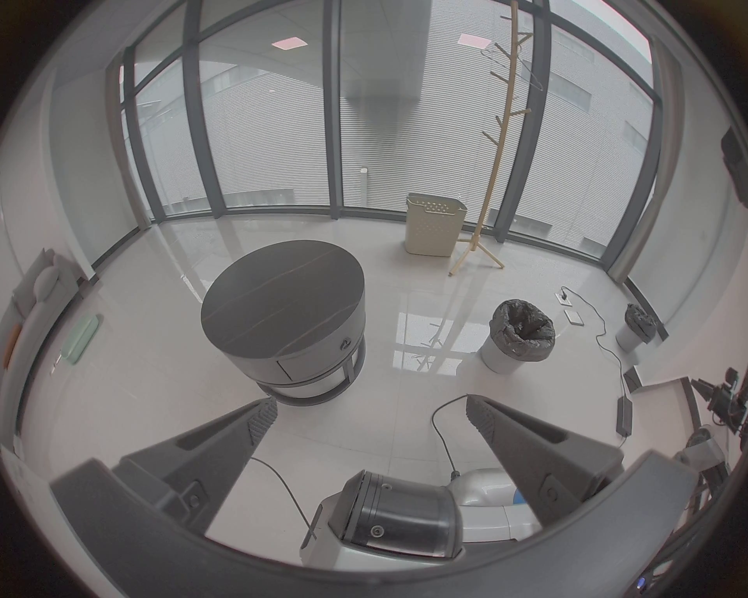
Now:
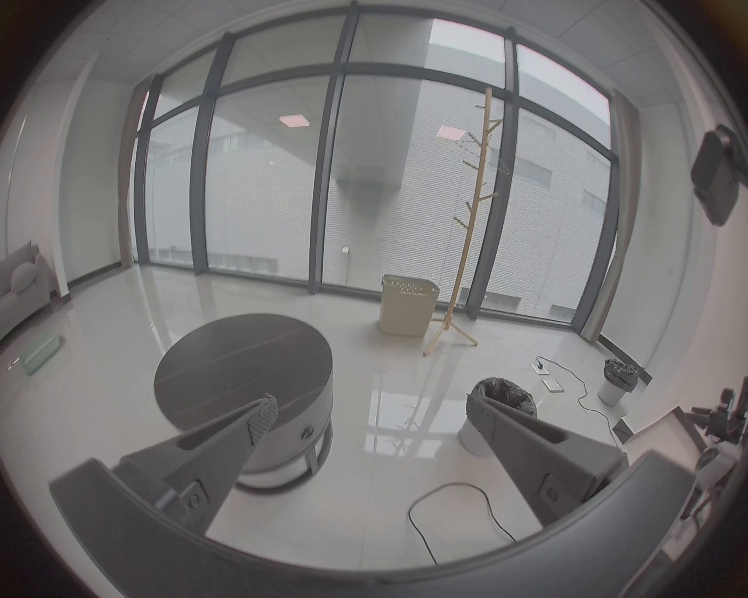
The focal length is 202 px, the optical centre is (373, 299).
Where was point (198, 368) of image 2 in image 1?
[238, 300]
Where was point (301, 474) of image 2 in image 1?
[340, 383]
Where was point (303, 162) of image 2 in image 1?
[307, 84]
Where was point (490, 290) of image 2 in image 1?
[520, 213]
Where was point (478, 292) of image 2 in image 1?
[506, 215]
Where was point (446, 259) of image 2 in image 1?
[473, 177]
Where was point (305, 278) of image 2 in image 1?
[326, 203]
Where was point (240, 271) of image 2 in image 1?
[258, 206]
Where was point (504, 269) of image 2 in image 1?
[535, 191]
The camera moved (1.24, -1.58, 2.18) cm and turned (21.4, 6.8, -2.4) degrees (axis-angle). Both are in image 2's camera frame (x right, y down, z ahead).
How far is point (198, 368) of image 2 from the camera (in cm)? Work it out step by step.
Match in image 1: (238, 300)
Lens distortion: too large to triangulate
Depth by eye ≈ 40.8 cm
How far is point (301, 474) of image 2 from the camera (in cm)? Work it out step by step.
Match in image 1: (340, 383)
Lens distortion: too large to triangulate
Depth by eye ≈ 48.9 cm
